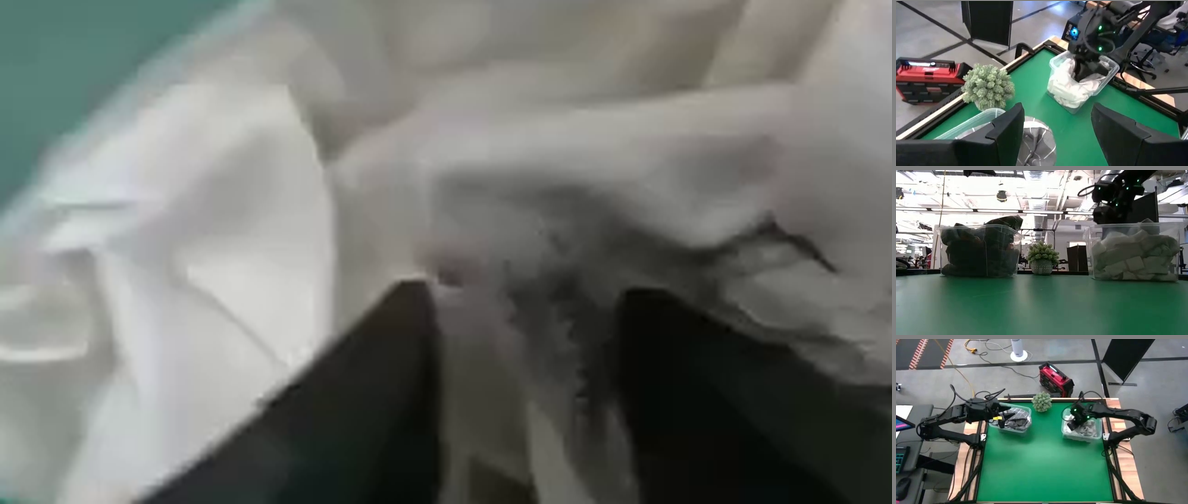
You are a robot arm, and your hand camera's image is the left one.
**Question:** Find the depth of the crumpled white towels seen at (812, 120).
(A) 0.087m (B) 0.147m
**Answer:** (A) 0.087m

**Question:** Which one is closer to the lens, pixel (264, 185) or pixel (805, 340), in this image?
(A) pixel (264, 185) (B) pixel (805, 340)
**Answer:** (B) pixel (805, 340)

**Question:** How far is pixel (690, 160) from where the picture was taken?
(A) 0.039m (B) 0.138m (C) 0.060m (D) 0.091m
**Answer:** (D) 0.091m

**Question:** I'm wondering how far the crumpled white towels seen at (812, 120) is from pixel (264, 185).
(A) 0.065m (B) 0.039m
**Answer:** (A) 0.065m

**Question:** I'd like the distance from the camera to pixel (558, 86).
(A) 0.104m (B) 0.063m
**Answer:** (A) 0.104m

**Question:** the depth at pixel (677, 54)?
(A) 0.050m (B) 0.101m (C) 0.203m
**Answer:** (B) 0.101m

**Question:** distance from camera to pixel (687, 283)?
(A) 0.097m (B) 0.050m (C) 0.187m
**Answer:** (A) 0.097m

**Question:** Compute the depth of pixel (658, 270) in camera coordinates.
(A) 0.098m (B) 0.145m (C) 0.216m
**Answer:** (A) 0.098m

